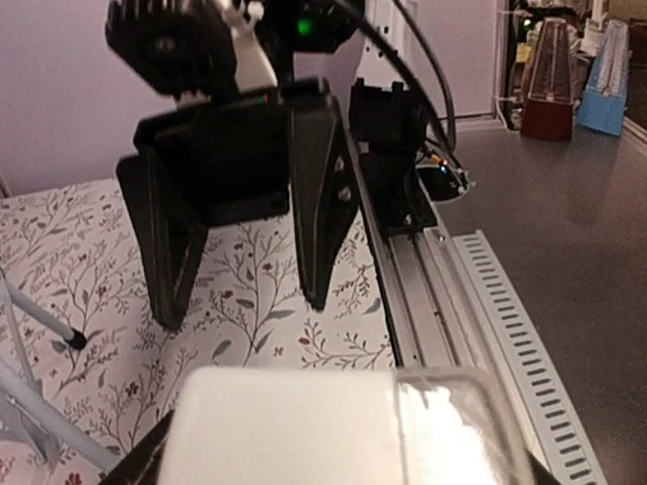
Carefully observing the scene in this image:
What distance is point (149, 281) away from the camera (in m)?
0.169

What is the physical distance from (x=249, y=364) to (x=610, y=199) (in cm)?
50.2

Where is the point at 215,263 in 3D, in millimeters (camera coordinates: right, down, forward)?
(-126, 25, 497)

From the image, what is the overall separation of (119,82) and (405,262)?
0.565m

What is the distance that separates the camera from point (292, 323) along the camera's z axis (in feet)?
1.355

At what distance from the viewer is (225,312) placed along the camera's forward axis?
1.418 feet

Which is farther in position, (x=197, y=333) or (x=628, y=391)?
(x=197, y=333)

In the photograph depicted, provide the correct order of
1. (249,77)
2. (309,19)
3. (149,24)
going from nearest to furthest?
(149,24), (249,77), (309,19)

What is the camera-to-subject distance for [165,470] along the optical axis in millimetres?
67

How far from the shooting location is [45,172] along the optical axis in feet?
2.455

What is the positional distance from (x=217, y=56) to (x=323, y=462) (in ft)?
0.449

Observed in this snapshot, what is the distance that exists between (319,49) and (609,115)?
633 mm

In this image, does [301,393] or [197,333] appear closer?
[301,393]

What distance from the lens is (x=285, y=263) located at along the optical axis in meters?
0.483

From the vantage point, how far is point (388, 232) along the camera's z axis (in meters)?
0.502

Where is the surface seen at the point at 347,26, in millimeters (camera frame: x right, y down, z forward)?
(17, -148, 273)

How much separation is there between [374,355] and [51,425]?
10.36 inches

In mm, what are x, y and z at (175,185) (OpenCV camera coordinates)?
(-73, -27, 205)

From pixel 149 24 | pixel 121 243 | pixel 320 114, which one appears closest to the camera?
pixel 149 24

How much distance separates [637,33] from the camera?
340.7cm

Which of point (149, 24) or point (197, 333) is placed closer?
point (149, 24)

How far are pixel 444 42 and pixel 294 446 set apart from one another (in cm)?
72.5

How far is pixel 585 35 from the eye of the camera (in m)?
1.030
